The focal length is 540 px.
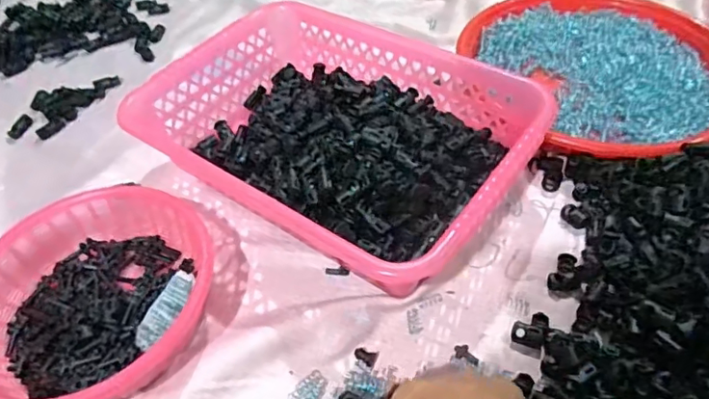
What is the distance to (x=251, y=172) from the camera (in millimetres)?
442

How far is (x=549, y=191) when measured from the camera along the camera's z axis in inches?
17.46

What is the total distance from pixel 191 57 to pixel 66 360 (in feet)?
0.89

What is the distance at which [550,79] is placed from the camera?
524mm

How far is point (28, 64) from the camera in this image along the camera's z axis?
646mm

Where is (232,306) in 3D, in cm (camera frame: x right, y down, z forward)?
(-9.0, 7.9, 39.8)

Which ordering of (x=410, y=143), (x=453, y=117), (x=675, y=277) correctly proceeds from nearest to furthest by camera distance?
(x=675, y=277) < (x=410, y=143) < (x=453, y=117)

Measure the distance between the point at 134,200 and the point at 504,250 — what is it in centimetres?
29.4

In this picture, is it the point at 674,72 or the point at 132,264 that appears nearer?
the point at 132,264

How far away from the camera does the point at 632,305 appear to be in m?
0.35

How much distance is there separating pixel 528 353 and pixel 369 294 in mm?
114

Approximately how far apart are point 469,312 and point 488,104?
177 mm

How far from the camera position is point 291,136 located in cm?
43.8

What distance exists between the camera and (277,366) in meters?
0.36

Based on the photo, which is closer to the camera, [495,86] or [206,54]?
[495,86]

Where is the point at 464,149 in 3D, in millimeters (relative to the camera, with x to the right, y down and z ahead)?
(88, -40, 430)

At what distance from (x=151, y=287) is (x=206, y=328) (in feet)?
0.18

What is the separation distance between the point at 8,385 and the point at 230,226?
7.18 inches

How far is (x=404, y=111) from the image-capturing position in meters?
0.46

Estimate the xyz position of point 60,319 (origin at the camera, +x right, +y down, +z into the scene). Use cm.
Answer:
(-21.1, 8.6, 38.7)

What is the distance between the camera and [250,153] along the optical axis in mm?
455

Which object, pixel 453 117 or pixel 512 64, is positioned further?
pixel 512 64

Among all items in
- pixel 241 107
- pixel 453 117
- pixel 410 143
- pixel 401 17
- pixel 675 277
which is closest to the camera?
pixel 675 277
